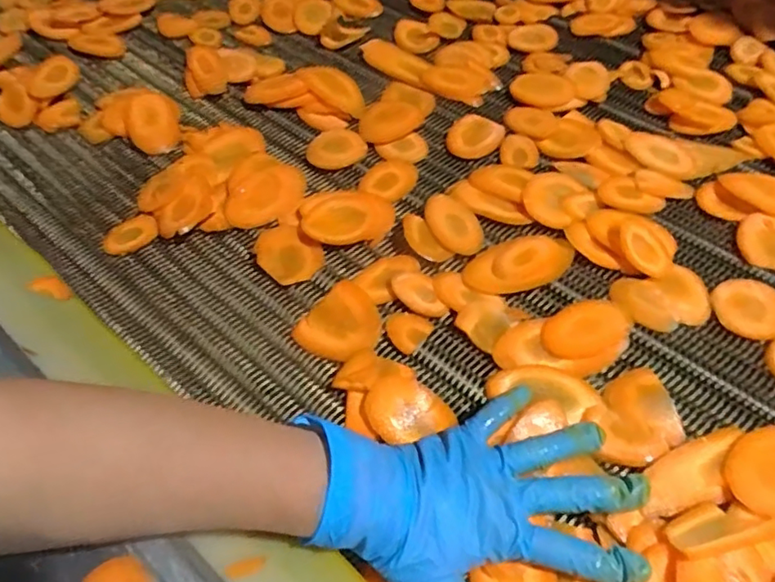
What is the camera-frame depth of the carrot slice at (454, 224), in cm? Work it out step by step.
Opposite edges: (428, 199), (479, 250)
Physical size across the view: about 6.1 cm
Size in pixels = sqrt((479 - 428)^2 + (250 - 199)^2) = 72 px
Focal length: about 570 px
Depth = focal length * physical size / size in pixels = 570 * 6.1 / 72 = 48.3 cm
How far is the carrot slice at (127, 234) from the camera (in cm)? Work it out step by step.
Opposite edges: (104, 250), (156, 221)
Physical size across the view: about 5.3 cm
Size in pixels = sqrt((156 - 104)^2 + (250 - 221)^2) = 60 px
Depth = focal length * physical size / size in pixels = 570 * 5.3 / 60 = 50.4 cm
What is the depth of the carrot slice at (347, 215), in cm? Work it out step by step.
Opposite edges: (300, 218), (394, 218)
Physical size across the view: about 8.1 cm
Size in pixels = 394 - 300 = 94 px
Depth = focal length * physical size / size in pixels = 570 * 8.1 / 94 = 49.1 cm
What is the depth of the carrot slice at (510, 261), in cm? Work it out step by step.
Opposite edges: (464, 283), (572, 249)
Physical size across the view: about 9.1 cm
Size in pixels = sqrt((572 - 464)^2 + (283 - 249)^2) = 113 px
Depth = focal length * physical size / size in pixels = 570 * 9.1 / 113 = 45.9 cm
